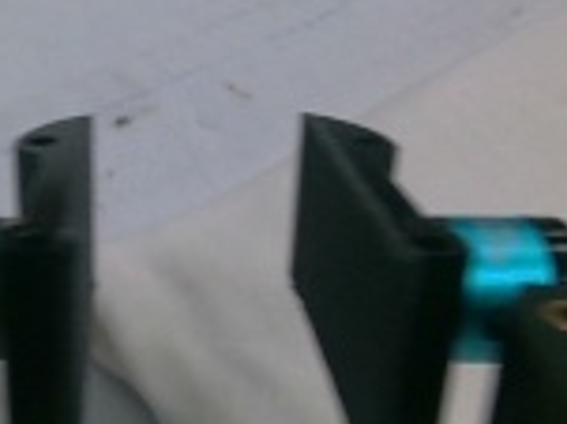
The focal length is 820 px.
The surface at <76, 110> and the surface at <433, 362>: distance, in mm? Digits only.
111
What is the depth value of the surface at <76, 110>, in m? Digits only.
0.17
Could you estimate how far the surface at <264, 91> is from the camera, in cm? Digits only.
20
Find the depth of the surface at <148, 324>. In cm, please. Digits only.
15
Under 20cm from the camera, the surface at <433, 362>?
Yes
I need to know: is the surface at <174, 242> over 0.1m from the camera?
Yes
